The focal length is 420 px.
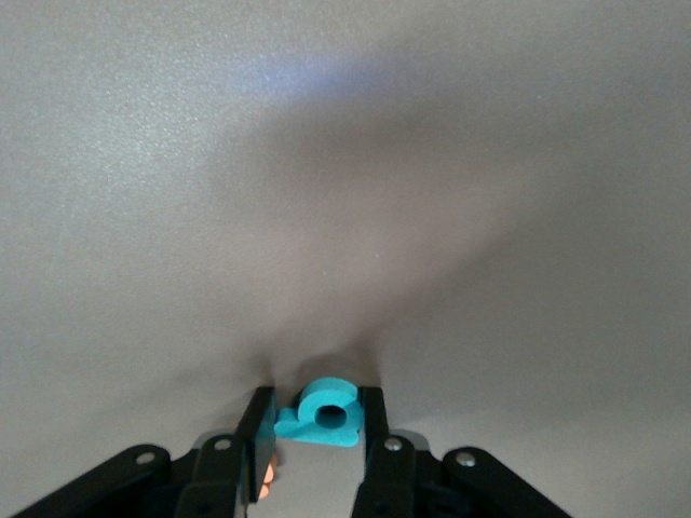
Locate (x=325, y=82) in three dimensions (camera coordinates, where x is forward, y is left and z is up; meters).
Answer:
(0.122, 0.007, 0.052)

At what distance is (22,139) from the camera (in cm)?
12.6

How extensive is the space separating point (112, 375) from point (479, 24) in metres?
0.169

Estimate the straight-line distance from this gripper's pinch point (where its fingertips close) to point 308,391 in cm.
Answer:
2.0

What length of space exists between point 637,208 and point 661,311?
0.131 ft

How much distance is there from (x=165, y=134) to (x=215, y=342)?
0.072 meters

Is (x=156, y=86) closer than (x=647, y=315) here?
Yes

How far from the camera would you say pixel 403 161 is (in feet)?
0.423

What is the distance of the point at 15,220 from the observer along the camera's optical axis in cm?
13.4

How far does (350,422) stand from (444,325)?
4.9 cm

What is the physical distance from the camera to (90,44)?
0.118 m

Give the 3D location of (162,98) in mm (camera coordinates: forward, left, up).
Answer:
(123, 55, 48)

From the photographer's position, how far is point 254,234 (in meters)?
0.136

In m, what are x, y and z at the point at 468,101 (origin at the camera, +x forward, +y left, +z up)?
(0.123, -0.036, 0.047)

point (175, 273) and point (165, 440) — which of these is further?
point (165, 440)

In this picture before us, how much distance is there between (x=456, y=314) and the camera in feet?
0.477

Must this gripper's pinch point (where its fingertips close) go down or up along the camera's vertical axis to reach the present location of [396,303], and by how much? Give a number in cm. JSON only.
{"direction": "up", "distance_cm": 4.5}

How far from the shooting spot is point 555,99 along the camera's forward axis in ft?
0.404

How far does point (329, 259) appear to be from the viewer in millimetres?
139

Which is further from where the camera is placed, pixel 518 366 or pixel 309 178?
pixel 518 366

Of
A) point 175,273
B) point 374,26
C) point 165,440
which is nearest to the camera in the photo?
point 374,26

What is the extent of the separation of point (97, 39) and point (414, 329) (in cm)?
13.2

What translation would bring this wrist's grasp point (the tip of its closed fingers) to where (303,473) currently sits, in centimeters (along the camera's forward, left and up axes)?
(0.3, 0.7, -2.6)

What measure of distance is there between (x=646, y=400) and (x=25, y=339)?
230 mm

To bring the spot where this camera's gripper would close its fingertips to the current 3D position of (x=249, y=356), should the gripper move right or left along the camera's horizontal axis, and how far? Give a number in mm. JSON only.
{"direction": "left", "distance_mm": 25}

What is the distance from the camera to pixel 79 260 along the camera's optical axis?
0.455 ft

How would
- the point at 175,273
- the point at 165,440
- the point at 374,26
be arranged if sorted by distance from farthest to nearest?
the point at 165,440 → the point at 175,273 → the point at 374,26
